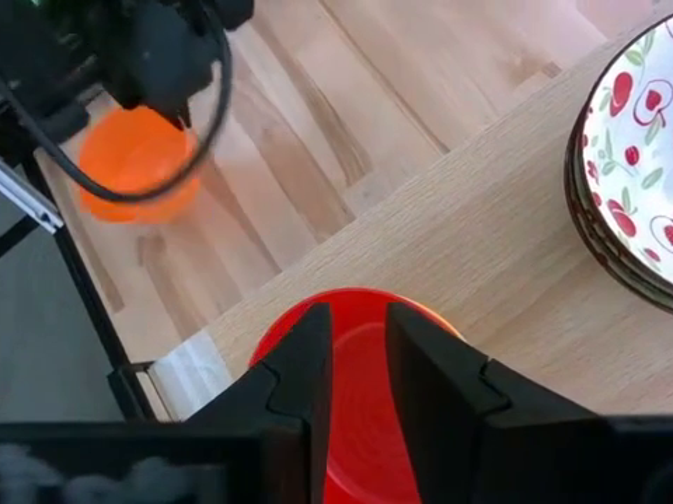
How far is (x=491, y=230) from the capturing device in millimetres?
254

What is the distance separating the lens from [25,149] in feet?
1.739

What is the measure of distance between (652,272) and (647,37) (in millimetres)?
91

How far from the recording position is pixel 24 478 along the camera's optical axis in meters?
0.033

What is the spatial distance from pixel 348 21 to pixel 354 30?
1.2 cm

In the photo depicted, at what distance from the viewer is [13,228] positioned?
5.435 feet

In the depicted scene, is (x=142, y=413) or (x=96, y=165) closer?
(x=142, y=413)

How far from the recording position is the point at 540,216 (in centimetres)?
24.8

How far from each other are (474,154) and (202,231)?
298mm

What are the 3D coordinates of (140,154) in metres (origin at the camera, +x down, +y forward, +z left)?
(-0.101, 0.463, 0.202)

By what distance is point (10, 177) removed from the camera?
1.583 ft

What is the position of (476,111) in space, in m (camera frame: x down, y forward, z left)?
(-0.127, 0.413, -0.125)

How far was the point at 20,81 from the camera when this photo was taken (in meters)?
0.233

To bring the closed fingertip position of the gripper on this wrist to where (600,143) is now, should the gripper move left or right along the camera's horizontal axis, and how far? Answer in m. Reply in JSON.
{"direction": "right", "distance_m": 0.100}

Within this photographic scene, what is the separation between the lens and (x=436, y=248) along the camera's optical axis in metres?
0.260

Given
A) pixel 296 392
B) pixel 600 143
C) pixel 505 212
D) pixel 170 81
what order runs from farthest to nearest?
pixel 170 81, pixel 505 212, pixel 600 143, pixel 296 392

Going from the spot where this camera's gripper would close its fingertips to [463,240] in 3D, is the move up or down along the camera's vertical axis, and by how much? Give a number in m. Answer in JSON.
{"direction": "up", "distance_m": 0.025}

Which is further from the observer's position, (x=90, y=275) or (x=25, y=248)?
(x=25, y=248)

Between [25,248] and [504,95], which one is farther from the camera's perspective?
[25,248]

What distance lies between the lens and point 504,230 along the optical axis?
0.252 metres

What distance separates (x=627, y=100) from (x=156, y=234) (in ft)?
1.398

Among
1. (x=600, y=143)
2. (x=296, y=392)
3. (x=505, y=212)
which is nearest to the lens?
(x=296, y=392)

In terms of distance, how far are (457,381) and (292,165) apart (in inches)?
15.77

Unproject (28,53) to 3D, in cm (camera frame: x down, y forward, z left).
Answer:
(-10.0, 22.3, 15.5)

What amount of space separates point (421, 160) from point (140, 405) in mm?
302

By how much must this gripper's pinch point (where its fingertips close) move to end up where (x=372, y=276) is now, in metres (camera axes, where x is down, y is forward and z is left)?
(-0.004, 0.157, -0.013)

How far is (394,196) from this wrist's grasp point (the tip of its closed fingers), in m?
0.171
